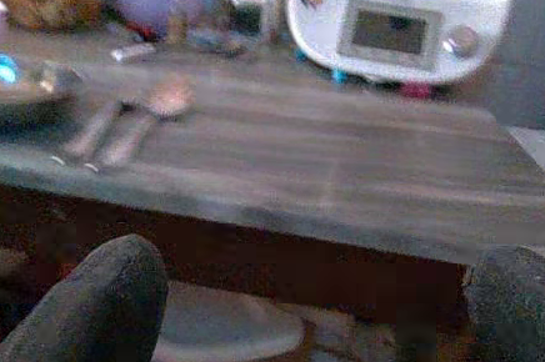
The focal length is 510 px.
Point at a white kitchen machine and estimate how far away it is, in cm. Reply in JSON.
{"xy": [416, 13], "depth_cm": 66.8}
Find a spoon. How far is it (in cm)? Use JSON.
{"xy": [169, 100], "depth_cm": 49.9}
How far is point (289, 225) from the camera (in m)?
0.343
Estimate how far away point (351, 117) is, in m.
0.596
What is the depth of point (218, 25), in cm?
83.2
